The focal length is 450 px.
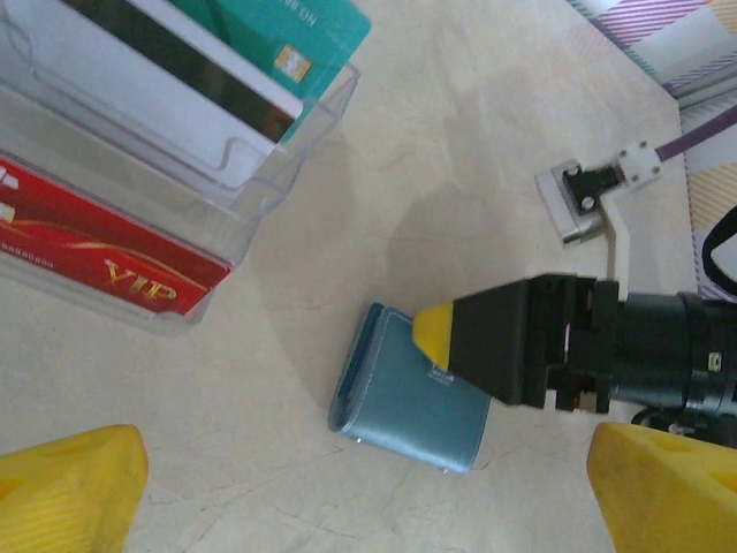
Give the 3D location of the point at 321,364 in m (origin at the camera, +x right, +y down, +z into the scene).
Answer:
(-0.022, 0.048, 0.251)

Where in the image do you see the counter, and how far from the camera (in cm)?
(484, 138), 36.8 cm

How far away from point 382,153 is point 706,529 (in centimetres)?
26.6

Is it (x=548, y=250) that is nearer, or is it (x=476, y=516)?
(x=476, y=516)

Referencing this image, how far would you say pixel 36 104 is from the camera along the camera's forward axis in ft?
0.481

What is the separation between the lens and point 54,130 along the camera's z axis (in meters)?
0.187

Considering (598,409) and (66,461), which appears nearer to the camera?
(66,461)

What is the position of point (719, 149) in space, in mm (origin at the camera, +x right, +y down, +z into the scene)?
(534, -192, 668)

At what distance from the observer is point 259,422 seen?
22.6 cm

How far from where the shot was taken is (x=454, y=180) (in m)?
0.339

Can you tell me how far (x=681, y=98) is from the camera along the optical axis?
27.25 inches

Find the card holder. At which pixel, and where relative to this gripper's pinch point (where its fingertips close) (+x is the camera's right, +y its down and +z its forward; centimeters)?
(403, 403), offset (2.2, 3.5, 16.0)

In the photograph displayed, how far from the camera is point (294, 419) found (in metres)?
0.237

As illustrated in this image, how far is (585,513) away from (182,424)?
0.353 metres

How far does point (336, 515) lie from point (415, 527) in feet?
0.195

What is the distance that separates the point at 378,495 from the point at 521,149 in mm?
306

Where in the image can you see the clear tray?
(271, 173)

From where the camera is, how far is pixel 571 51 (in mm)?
485

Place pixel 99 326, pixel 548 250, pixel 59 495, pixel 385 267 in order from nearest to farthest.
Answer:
pixel 59 495 → pixel 99 326 → pixel 385 267 → pixel 548 250

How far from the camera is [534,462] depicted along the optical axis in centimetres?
35.0
